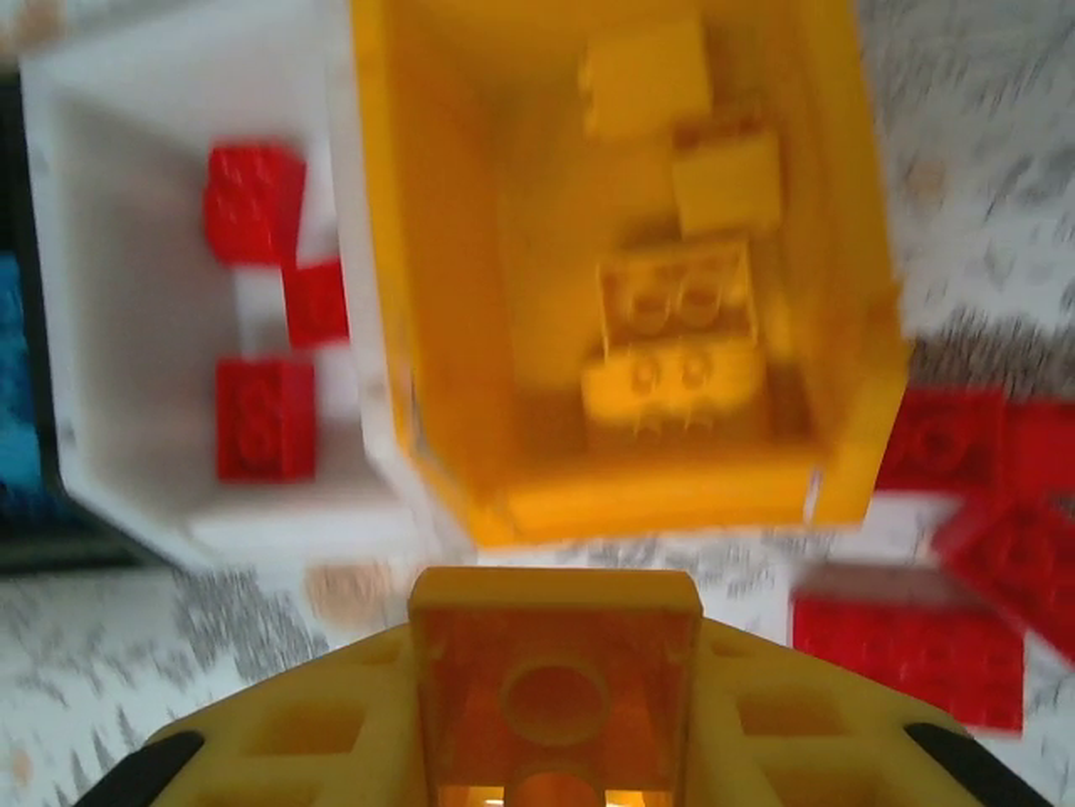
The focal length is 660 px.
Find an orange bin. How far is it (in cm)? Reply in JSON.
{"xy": [419, 253], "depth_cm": 18.1}
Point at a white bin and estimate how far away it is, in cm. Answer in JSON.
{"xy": [103, 303], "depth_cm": 21.9}
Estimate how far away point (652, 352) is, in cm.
21.1
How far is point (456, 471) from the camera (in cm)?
18.6
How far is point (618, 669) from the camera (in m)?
0.068
